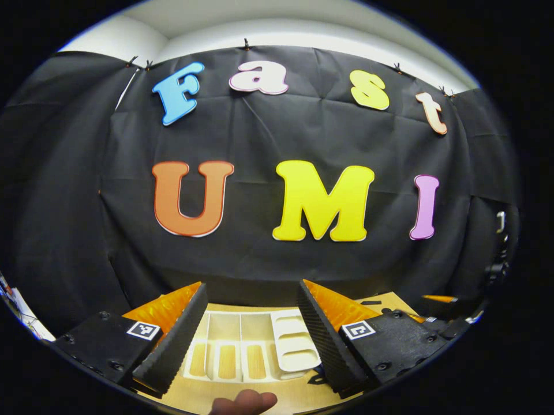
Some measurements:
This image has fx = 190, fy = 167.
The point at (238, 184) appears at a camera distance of 52.8 cm.
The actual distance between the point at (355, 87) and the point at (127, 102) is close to 90.3 cm.
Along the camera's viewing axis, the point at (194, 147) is 51.0 cm out.
